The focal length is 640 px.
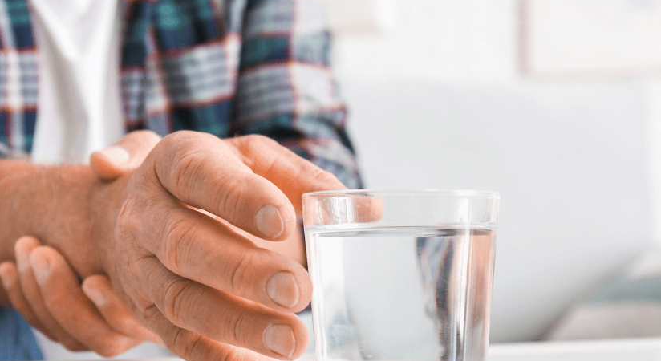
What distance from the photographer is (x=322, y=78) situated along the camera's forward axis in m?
1.00

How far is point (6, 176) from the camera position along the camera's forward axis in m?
0.63

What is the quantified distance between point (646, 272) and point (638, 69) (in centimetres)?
64

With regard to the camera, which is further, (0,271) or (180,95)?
(180,95)

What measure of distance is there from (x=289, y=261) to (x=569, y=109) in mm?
1397

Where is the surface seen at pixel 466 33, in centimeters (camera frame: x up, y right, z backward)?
(37, 35, -163)

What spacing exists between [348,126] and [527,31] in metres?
0.55

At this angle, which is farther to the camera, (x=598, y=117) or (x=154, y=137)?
(x=598, y=117)

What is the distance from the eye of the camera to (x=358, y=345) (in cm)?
27

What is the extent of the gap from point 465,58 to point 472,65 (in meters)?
0.03

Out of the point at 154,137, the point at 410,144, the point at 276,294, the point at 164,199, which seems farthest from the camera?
the point at 410,144

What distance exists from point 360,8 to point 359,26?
1.7 inches

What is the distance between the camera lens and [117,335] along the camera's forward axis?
492 mm

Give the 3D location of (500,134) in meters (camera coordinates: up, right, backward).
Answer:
(0.11, 0.39, -1.49)

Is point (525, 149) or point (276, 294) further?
point (525, 149)

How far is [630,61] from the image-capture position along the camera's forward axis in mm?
1628

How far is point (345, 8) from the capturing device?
161 cm

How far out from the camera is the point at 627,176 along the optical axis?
153 cm

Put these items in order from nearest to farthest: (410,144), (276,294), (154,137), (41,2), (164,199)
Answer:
1. (276,294)
2. (164,199)
3. (154,137)
4. (41,2)
5. (410,144)

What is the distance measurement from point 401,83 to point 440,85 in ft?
0.31

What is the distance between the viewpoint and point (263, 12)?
102 cm

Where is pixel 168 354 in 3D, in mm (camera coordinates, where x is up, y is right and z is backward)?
(-280, -261, -1029)

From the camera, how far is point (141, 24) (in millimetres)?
966
